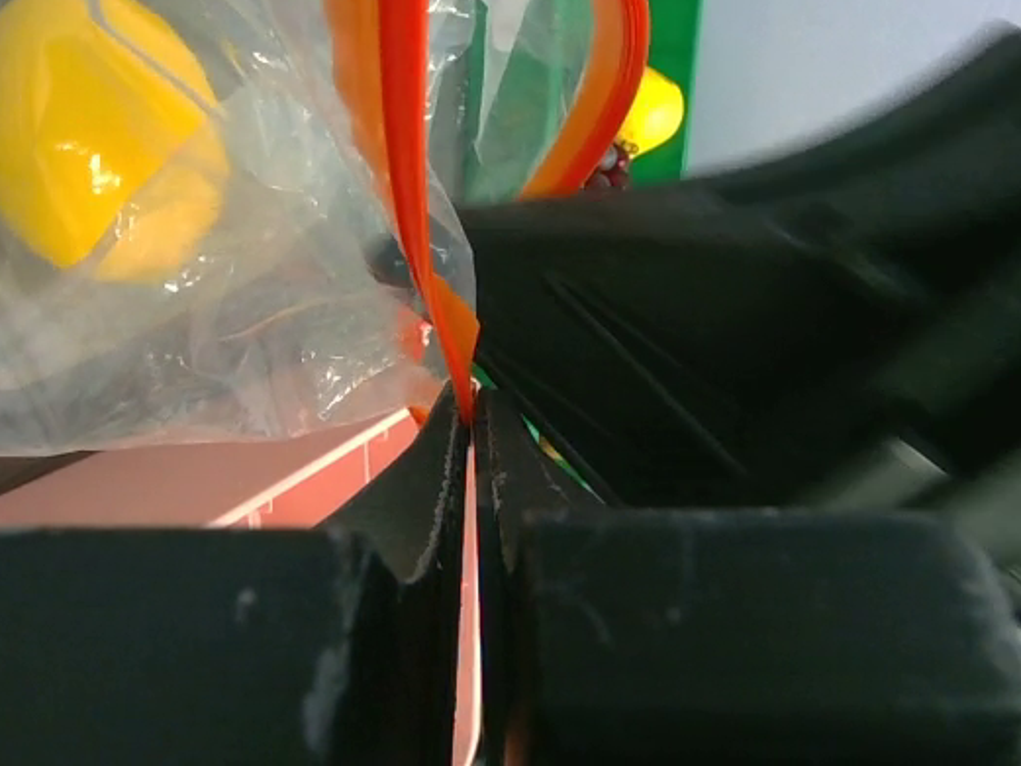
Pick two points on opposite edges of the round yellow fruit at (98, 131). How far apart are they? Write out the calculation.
Actual span ≈ 7.8 cm
Opposite edges: (6, 223), (185, 45)
Apparent span = √((185 − 6)² + (223 − 45)²) = 252 px
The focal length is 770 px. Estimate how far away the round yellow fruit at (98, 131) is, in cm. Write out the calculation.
Distance = focal length × actual span / apparent span = 770 × 7.8 / 252 = 23.8 cm
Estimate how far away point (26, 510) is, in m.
0.235
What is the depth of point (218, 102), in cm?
25.6
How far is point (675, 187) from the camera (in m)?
0.140
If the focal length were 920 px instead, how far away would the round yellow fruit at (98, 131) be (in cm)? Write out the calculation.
Distance = focal length × actual span / apparent span = 920 × 7.8 / 252 = 28.5 cm
